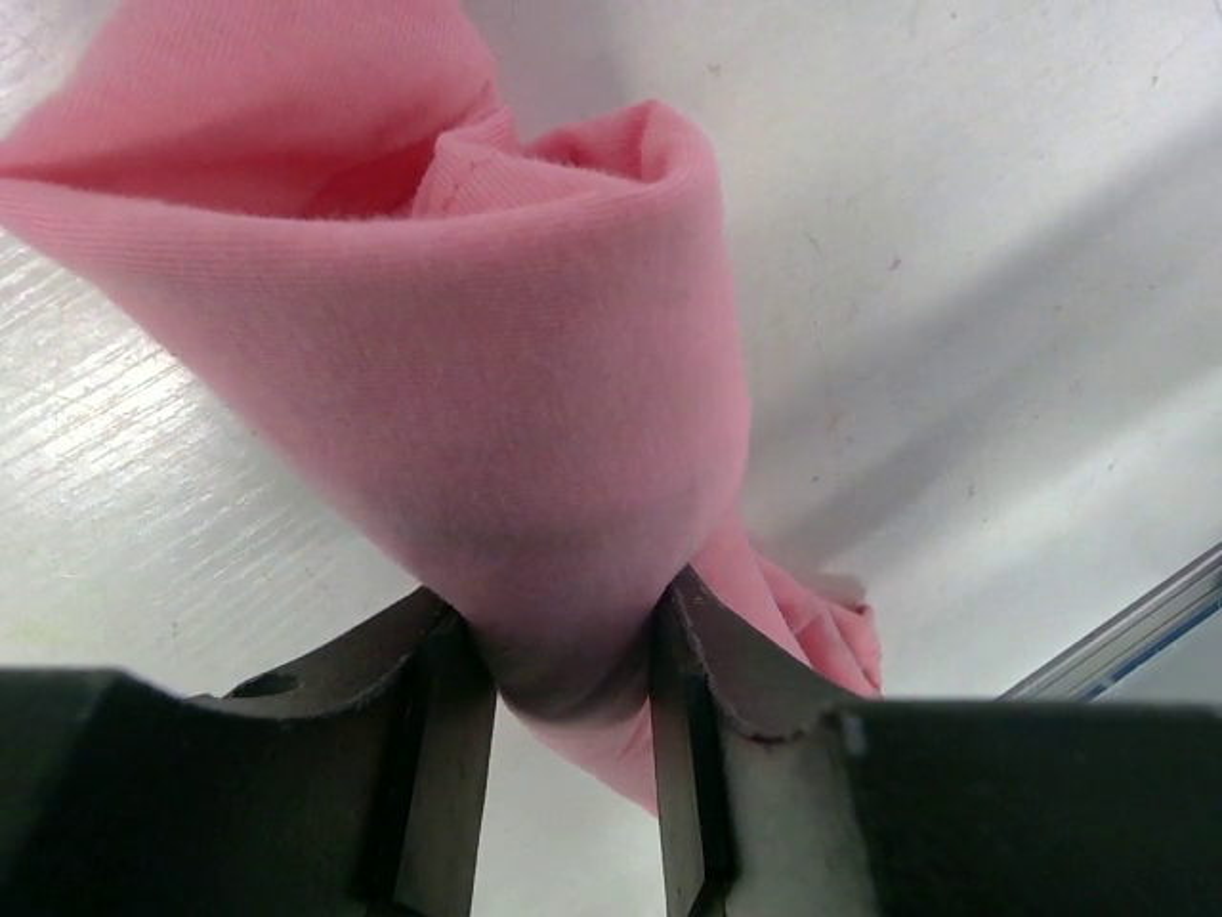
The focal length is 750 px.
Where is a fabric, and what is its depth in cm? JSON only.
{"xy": [472, 323], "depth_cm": 8.8}
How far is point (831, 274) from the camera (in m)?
0.162
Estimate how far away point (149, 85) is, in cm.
9.2
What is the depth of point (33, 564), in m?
0.125
